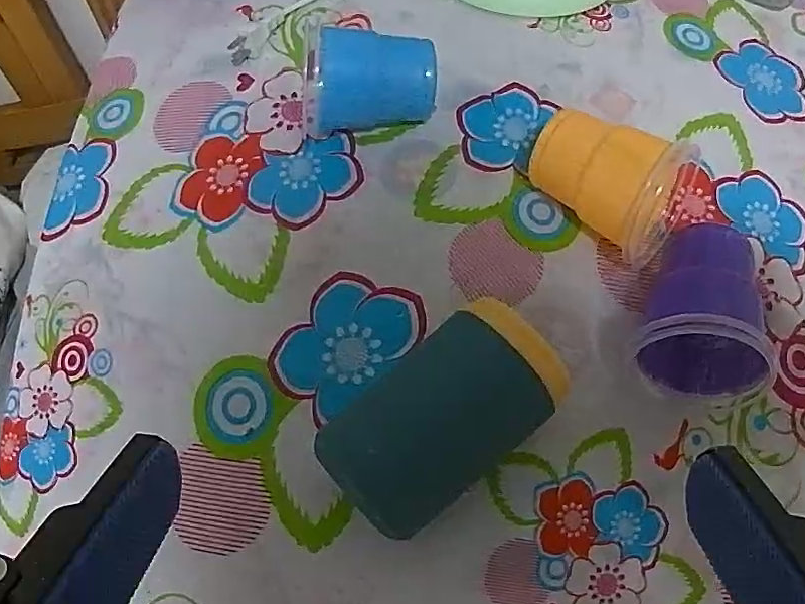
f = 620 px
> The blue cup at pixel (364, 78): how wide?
Maybe 3 inches.
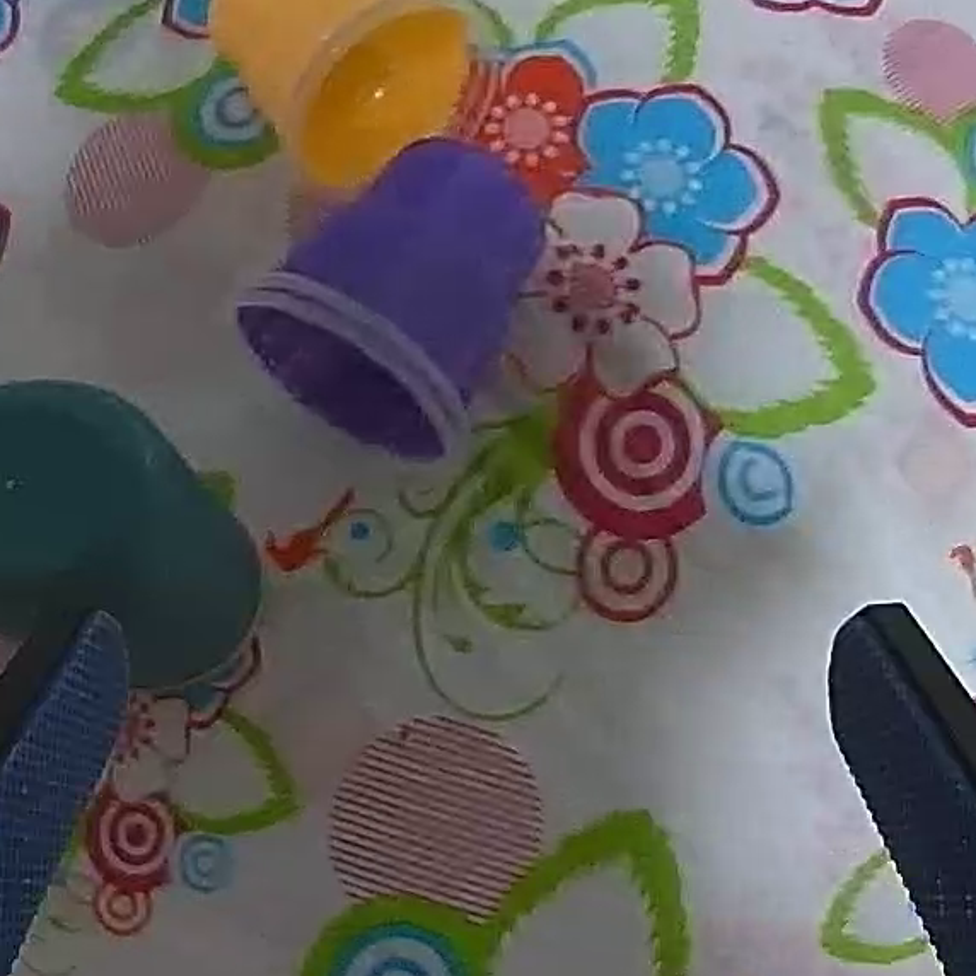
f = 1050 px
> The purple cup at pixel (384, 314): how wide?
Maybe 2 inches.
